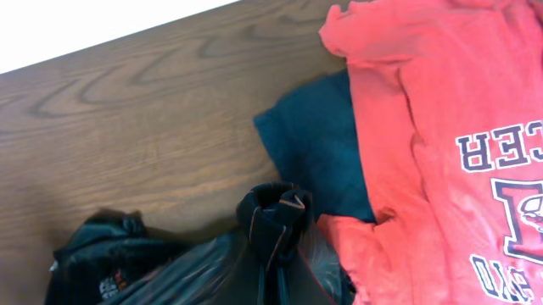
Give the depth of the spot at pixel <232, 202> relative to the camera. 0.443 metres
How distant is the spot at pixel <523, 239> from the spot at pixel <91, 281>? 0.589 metres
Say the depth of the spot at pixel <471, 29>. 0.412 metres
Compute the depth difference, the spot at pixel <273, 53> minus the spot at pixel <91, 281>. 0.088 metres
Checking: how far is the spot at pixel <523, 239> from my camera right now? 0.332 metres
